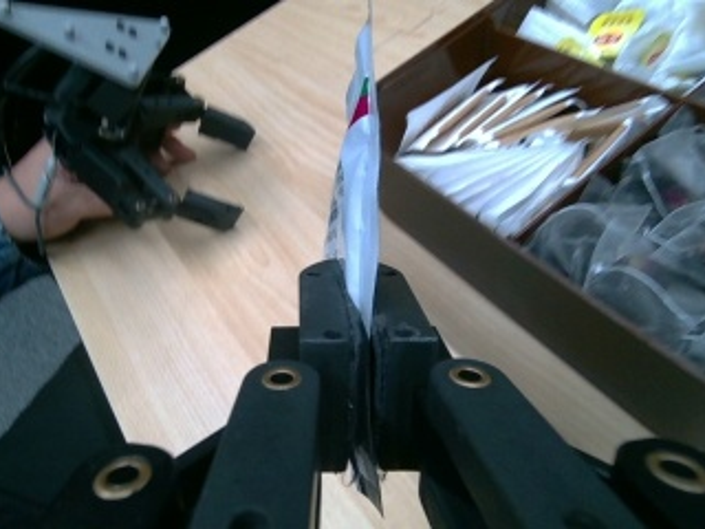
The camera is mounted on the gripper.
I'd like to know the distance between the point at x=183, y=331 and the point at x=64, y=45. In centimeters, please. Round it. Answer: ~17 centimeters.
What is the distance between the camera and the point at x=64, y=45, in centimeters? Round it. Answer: ~23 centimeters.
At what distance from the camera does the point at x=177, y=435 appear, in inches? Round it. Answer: ~10 inches.
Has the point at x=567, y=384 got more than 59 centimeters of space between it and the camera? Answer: No.
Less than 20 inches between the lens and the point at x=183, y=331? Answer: Yes.
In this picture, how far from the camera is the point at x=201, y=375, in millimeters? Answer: ~271 millimeters.
